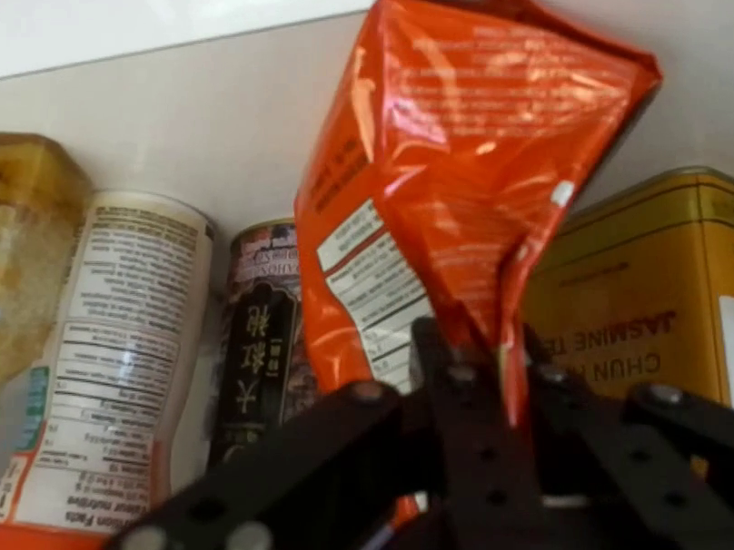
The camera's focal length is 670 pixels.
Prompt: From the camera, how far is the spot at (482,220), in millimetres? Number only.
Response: 140

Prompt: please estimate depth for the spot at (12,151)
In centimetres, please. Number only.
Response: 22.5

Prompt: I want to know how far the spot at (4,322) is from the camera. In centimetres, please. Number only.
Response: 21.4

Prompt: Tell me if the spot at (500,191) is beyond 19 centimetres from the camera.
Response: no

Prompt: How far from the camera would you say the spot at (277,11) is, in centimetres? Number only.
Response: 16.7

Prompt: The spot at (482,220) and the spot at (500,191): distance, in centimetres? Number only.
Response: 0.7

